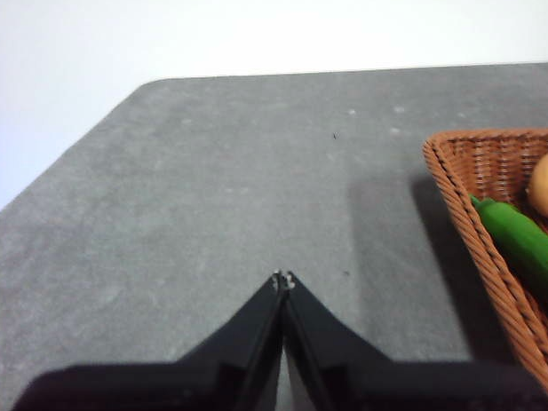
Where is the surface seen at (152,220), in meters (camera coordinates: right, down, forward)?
(-0.113, 0.014, 0.379)

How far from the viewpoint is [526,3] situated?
64.8 centimetres

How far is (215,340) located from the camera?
0.289 ft

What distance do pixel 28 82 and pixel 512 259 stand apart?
0.840 m

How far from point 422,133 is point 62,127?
682mm

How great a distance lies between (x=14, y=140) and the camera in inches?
32.60

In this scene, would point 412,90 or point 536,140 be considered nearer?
point 536,140

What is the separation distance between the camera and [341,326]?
9.4cm

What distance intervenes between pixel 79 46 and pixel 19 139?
242 millimetres

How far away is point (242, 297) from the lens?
0.291 meters

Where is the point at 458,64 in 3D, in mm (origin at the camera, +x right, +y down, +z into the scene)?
(326, -250, 708)

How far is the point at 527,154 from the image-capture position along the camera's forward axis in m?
0.342

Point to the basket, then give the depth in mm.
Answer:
[476,225], 241 mm

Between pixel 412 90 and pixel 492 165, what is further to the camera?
pixel 412 90

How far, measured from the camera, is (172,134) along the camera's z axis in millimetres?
546

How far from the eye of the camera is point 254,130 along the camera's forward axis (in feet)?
1.757

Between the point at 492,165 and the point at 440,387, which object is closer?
the point at 440,387

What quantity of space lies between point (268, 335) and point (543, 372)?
13.6 centimetres
